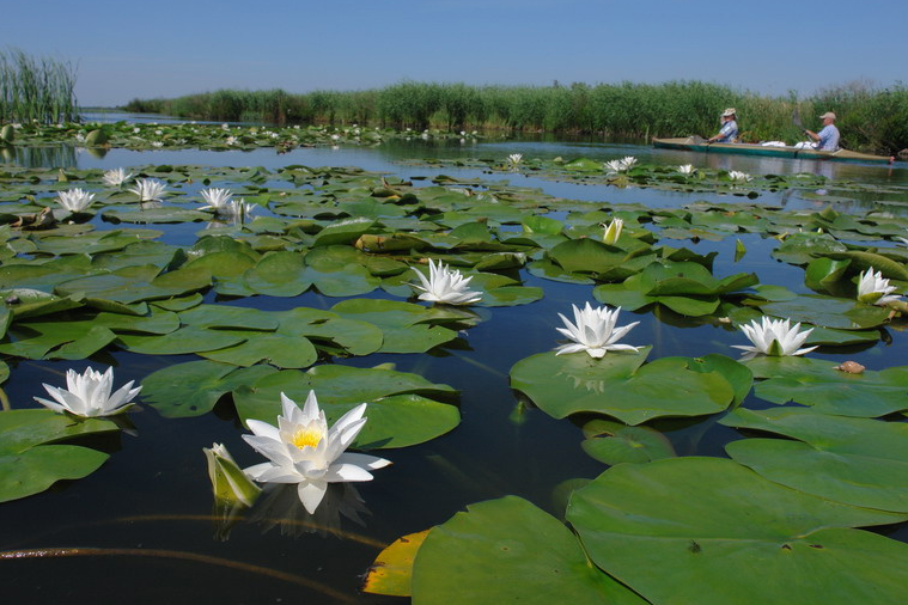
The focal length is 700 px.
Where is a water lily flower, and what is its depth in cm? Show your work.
Position in the image: (310, 450)
Endpoints: (243, 439), (390, 463)
Span in pixels = sqrt((390 - 243)^2 + (463 - 439)^2) = 149 px
Real span: about 11.5 cm
Distance = focal length * real span / span in pixels = 700 * 11.5 / 149 = 54.0 cm
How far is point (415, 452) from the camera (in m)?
0.578
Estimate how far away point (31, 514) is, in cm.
52.7
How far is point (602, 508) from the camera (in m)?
0.526
